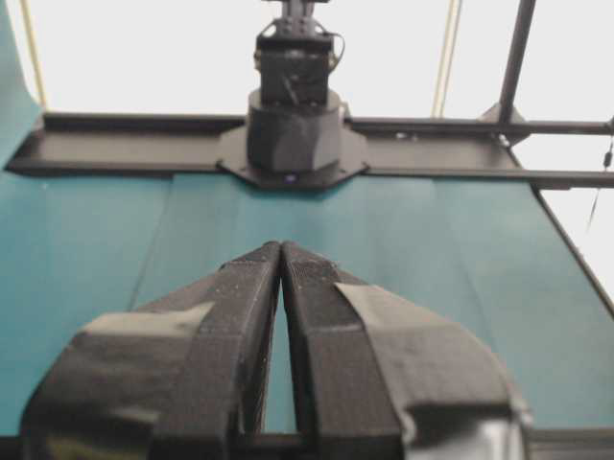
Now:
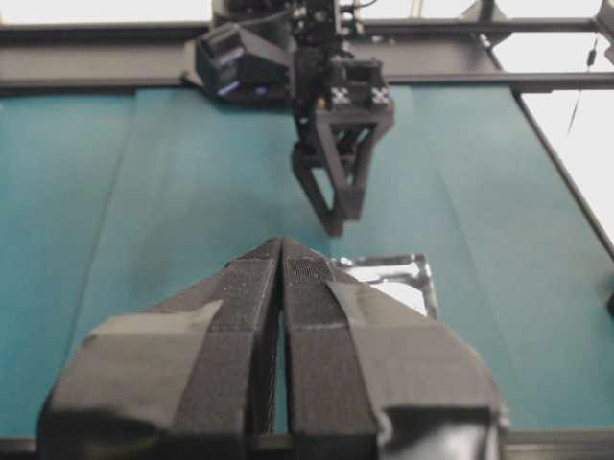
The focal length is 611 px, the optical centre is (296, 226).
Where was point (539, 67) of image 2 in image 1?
[557, 166]
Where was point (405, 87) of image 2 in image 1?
[427, 180]
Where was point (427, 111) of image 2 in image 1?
[449, 203]
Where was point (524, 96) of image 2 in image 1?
[542, 192]
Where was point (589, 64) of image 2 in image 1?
[606, 165]
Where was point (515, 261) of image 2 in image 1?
[537, 346]
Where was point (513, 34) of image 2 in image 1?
[532, 135]
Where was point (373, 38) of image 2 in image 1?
[397, 135]
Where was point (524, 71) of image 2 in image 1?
[542, 169]
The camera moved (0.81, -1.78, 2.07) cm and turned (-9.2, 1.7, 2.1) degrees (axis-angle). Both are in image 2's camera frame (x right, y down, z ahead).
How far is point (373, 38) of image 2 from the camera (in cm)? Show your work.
Match in image 1: (397, 135)
Lens distortion: small
Without the rotation = (397, 135) rotated by (9.2, -1.7, -2.1) degrees = (377, 29)
Disparity in y = 29 - 38 = -9 px, too small to triangulate
Depth by eye ~ 80.6 cm
